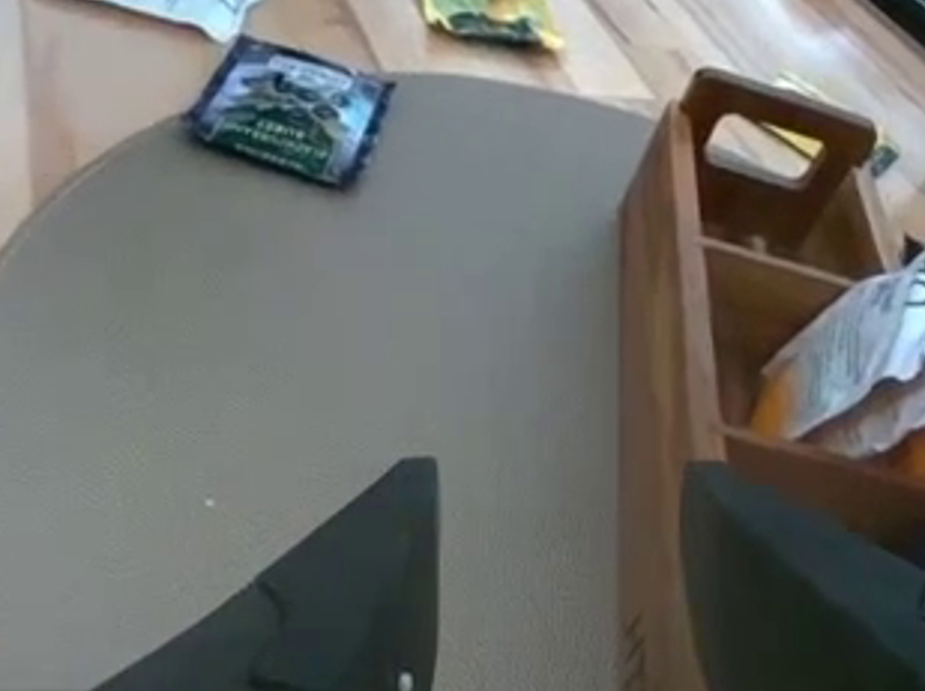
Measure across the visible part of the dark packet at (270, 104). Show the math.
Real span ≈ 6.4 cm
Opposite edges: (207, 84), (375, 138)
Apparent span = √((375 − 207)² + (138 − 84)²) = 176 px
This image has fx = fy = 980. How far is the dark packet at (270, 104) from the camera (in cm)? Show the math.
Distance = focal length × real span ÷ apparent span = 980 × 6.4 ÷ 176 = 35.6 cm
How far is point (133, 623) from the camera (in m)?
0.21
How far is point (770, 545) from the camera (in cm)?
8.3
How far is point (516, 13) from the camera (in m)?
0.48
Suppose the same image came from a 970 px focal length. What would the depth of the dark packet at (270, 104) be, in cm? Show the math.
Distance = focal length × real span ÷ apparent span = 970 × 6.4 ÷ 176 = 35.3 cm
